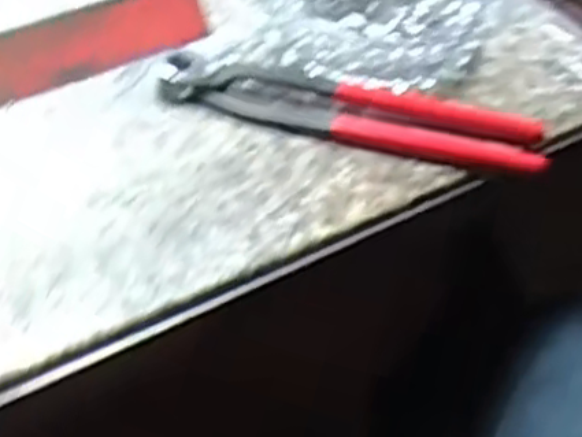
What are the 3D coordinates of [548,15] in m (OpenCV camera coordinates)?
(0.153, -0.122, 0.588)

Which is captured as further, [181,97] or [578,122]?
[578,122]

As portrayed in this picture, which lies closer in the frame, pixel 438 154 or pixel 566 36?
pixel 438 154

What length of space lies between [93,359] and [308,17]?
0.231 m

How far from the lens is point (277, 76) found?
48.6 centimetres

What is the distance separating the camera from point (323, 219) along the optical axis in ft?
1.432

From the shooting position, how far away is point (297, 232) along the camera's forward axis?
0.426 m

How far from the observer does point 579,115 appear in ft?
1.728

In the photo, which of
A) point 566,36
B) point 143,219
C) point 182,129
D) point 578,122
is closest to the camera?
point 143,219

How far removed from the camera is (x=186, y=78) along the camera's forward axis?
462 mm

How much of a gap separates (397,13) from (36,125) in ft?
0.731

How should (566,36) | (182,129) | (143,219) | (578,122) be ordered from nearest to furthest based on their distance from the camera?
(143,219) < (182,129) < (578,122) < (566,36)

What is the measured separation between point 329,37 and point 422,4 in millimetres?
87

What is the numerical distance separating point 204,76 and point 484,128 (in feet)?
0.491

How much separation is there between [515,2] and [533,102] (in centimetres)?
9.6

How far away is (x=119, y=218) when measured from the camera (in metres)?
0.411

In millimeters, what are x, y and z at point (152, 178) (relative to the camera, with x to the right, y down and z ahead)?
(-68, -20, 435)

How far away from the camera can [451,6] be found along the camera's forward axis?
54.8cm

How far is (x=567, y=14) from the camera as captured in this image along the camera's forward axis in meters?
0.596

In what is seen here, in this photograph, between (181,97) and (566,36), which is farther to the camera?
(566,36)

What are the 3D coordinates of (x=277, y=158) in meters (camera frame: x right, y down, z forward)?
(-0.008, -0.030, 0.463)

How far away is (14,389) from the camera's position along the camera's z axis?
1.115ft

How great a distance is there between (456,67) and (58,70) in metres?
0.220
